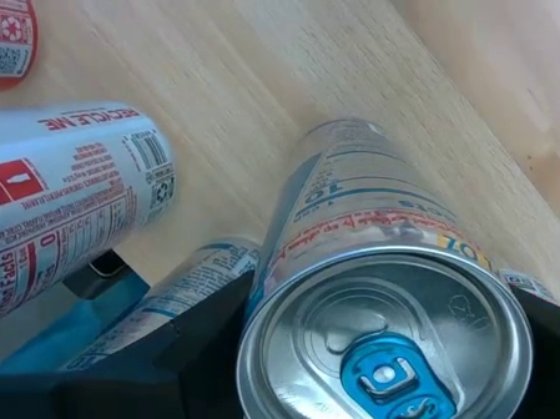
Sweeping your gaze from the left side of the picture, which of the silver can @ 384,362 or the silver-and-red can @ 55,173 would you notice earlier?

The silver-and-red can.

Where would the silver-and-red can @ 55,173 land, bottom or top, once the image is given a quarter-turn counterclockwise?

Bottom.

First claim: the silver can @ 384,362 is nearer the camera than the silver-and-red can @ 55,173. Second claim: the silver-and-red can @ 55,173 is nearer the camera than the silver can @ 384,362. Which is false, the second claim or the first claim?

The second claim.

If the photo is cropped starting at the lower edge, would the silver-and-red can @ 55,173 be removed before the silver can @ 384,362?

No.

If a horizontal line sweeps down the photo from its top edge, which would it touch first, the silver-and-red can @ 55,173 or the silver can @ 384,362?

The silver-and-red can.

